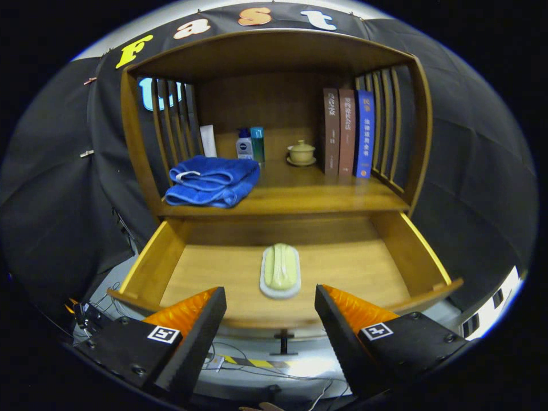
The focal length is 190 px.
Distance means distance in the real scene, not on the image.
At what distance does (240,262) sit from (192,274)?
108 mm

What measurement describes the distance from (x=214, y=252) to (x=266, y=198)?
0.18m

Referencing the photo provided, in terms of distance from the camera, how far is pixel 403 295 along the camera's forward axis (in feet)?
0.83

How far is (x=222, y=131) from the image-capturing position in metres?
0.57

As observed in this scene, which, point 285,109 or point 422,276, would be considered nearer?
point 422,276

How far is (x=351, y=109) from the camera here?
0.37 meters

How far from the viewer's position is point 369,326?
63mm

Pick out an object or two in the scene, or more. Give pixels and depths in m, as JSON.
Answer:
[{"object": "countertop", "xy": [317, 191], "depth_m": 0.394}, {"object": "lidded cup", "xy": [301, 152], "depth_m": 0.510}, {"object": "white dish", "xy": [279, 270], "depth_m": 0.306}, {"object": "folded blue towel", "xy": [213, 180], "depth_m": 0.366}, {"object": "cabinet", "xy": [274, 120], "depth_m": 0.544}]

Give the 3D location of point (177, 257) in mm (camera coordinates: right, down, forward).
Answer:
(-221, 136, 373)

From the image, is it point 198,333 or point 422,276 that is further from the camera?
point 422,276

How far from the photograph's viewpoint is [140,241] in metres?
1.23

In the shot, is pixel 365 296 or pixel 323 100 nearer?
pixel 365 296

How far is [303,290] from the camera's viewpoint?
12.02 inches

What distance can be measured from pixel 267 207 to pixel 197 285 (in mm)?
228

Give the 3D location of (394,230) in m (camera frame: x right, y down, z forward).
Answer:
(0.261, 0.060, 0.342)

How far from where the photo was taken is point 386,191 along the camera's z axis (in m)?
0.37

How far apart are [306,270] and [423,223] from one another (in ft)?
2.66

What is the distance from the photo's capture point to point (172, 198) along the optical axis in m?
0.36
